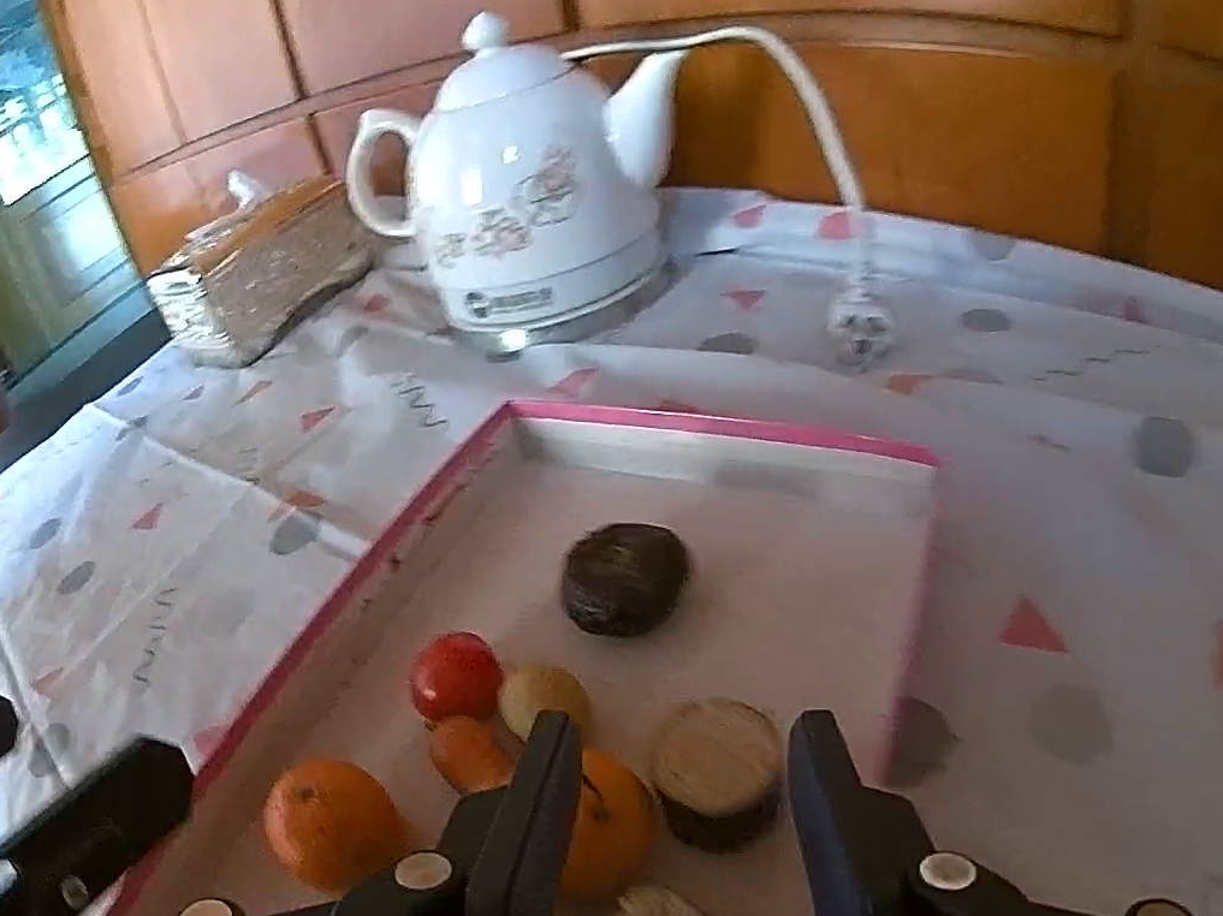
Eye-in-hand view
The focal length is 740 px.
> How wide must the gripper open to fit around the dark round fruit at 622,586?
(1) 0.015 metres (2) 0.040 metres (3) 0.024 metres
(2)
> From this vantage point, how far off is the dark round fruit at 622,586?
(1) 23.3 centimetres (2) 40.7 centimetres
(1)
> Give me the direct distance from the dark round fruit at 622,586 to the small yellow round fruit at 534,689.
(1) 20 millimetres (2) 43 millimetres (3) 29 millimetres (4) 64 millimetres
(2)
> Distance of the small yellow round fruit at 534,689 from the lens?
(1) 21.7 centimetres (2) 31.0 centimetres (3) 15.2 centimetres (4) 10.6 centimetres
(1)
